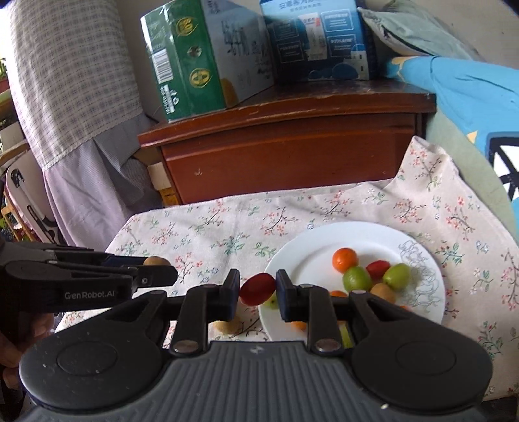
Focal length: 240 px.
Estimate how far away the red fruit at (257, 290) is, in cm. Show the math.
True size ≈ 1.6 cm
Edges: (249, 278), (265, 301)
Size in the image = √((265 - 249)² + (301 - 278)²) = 28 px
Distance from the camera = focal length × true size / size in the image = 240 × 1.6 / 28 = 13.7 cm
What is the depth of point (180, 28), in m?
0.257
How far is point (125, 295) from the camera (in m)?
0.125
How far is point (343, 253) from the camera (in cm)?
25.2
